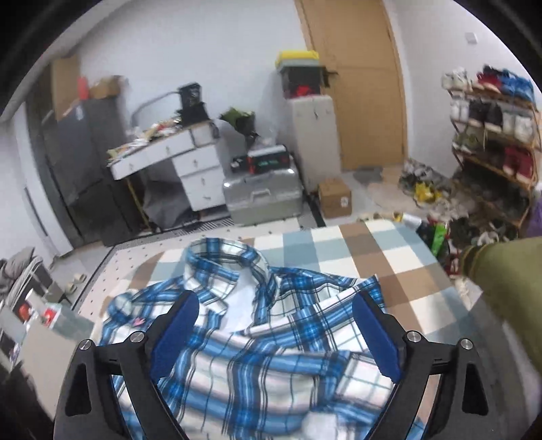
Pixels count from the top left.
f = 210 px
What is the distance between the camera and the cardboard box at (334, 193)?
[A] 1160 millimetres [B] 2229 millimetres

[A]

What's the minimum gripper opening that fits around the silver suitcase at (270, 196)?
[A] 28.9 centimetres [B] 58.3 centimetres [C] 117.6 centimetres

[A]

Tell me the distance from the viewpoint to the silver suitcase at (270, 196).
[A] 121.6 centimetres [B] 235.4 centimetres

[A]

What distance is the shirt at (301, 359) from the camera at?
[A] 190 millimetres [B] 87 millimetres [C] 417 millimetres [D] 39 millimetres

[A]

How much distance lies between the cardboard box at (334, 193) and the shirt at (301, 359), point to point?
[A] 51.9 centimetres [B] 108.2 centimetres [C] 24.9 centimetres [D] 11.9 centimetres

[B]

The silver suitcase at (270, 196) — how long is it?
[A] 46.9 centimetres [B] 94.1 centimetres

[A]

